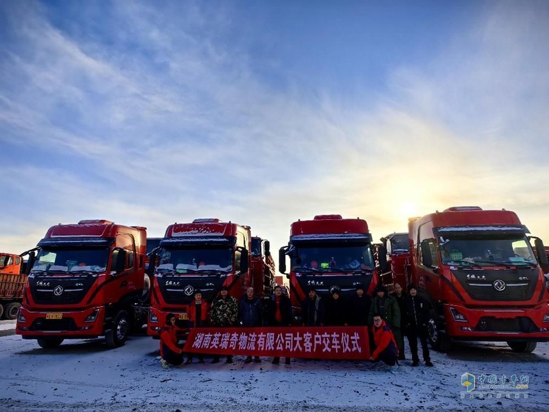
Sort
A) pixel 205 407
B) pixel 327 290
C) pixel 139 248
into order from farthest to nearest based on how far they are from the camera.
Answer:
1. pixel 139 248
2. pixel 327 290
3. pixel 205 407

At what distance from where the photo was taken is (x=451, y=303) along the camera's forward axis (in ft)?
27.8

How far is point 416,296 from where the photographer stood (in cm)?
800

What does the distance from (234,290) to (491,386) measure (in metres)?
6.28

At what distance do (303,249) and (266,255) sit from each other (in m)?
2.73

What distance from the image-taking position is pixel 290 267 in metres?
10.1

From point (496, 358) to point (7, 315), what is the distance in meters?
22.7

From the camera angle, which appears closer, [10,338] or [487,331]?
[487,331]

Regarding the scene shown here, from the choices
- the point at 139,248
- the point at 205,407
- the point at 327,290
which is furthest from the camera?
the point at 139,248

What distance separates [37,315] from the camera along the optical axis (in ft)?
31.5

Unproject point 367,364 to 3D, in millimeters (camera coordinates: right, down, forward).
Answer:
(2114, 3628, 7820)

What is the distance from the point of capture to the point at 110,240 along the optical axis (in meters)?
10.6

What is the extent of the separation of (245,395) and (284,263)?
490 cm

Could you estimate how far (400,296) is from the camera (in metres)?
8.39

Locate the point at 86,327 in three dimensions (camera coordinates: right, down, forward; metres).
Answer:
(-5.23, 3.39, 9.53)

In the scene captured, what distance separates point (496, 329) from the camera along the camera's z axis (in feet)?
26.5

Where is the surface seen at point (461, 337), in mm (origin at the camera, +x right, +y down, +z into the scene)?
(4492, 3169, 8234)

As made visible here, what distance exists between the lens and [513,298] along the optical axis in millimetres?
8258

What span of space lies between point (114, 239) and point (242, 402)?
283 inches

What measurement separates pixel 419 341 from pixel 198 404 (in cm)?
904

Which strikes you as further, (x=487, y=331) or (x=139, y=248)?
(x=139, y=248)

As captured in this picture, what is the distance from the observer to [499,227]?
29.8ft
